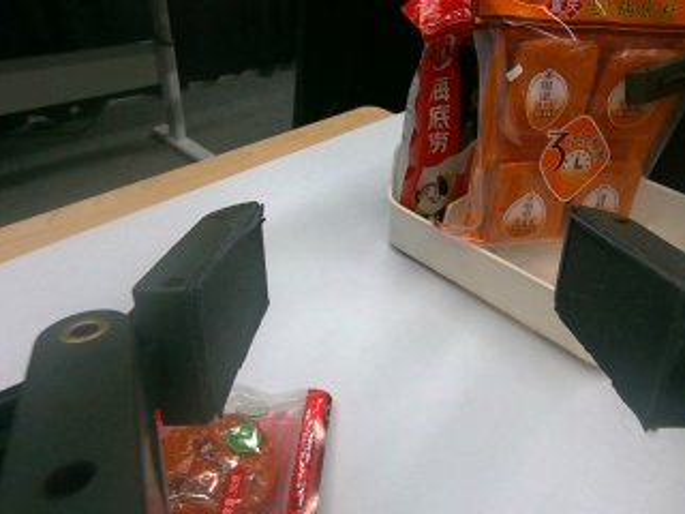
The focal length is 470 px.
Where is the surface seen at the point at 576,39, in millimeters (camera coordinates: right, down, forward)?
(146, -136, 276)

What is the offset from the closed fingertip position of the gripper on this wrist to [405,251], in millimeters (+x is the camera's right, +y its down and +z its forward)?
(41, 0, 292)

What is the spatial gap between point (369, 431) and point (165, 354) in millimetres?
218

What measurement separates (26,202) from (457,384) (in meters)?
1.687

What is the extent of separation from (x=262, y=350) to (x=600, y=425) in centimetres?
22.5

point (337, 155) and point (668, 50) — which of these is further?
point (337, 155)

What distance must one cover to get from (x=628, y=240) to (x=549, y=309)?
0.814 ft

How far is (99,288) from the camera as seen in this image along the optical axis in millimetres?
351

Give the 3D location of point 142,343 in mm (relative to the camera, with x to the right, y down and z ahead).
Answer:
(-31, 14, 75)

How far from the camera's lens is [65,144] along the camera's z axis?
6.160 feet

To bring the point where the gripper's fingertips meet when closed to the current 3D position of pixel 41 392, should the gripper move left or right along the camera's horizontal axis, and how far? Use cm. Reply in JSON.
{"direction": "left", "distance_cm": 5.2}

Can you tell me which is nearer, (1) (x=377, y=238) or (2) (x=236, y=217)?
(2) (x=236, y=217)

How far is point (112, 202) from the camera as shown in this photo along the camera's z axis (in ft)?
1.525

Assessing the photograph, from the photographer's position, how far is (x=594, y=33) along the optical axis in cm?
27.5

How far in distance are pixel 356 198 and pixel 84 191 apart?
1465 mm

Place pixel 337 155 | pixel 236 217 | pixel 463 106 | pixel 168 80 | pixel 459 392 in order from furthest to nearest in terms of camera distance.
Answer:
pixel 168 80 > pixel 337 155 > pixel 463 106 > pixel 459 392 > pixel 236 217

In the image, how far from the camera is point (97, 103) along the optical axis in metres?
2.080

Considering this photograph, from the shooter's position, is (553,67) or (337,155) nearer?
(553,67)

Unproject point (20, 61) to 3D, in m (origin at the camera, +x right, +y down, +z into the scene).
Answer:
(-0.963, -0.589, 1.478)

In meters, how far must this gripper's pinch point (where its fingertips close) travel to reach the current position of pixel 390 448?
0.195

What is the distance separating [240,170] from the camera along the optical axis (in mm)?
524

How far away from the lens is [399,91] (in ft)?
4.868

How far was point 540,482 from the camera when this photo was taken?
251mm

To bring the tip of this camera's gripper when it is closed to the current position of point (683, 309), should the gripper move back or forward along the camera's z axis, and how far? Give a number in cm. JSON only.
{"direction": "back", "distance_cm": 4.0}

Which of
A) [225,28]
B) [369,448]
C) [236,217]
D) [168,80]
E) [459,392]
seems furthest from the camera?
[225,28]

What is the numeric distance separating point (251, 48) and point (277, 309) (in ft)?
8.144

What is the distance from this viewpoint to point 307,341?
1.060 feet
